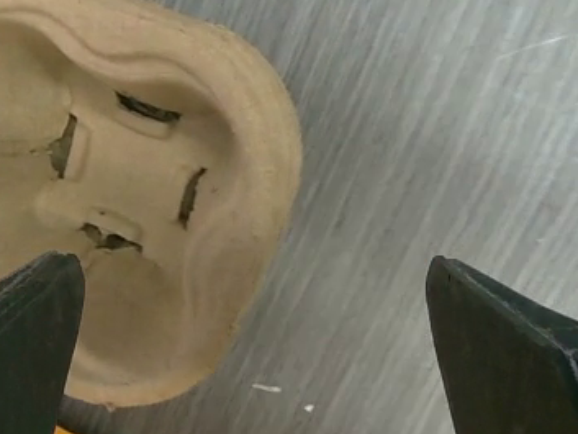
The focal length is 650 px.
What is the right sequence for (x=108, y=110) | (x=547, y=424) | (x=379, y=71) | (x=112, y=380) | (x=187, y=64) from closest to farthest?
(x=547, y=424), (x=187, y=64), (x=112, y=380), (x=108, y=110), (x=379, y=71)

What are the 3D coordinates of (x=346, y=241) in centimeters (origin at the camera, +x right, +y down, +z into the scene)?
(2.0, 0.9, 23.2)

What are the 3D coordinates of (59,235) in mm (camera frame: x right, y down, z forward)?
(-75, 6, 209)

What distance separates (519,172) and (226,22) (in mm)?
113

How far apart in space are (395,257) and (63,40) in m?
0.133

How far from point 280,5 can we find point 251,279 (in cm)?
10.6

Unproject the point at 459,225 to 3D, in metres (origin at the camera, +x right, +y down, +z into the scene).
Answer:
(0.058, 0.003, 0.223)

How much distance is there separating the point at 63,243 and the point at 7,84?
55 millimetres

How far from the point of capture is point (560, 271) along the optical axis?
0.220 m

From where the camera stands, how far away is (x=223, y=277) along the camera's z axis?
0.162m

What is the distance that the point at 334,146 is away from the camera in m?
0.226

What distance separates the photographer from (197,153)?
19.5 cm

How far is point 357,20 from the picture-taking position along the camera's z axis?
21.6 centimetres

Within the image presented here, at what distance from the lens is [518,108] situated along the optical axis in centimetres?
21.2

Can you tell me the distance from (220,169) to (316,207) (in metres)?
0.059

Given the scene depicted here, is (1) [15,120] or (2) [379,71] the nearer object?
(1) [15,120]

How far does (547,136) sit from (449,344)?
0.104 meters

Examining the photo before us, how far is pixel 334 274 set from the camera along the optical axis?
0.235 metres

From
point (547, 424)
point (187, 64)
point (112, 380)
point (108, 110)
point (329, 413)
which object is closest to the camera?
point (547, 424)

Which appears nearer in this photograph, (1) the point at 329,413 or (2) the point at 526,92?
(2) the point at 526,92

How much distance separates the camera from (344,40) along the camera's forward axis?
0.218 metres

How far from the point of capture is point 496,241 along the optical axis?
222mm

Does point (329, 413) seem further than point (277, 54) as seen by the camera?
Yes
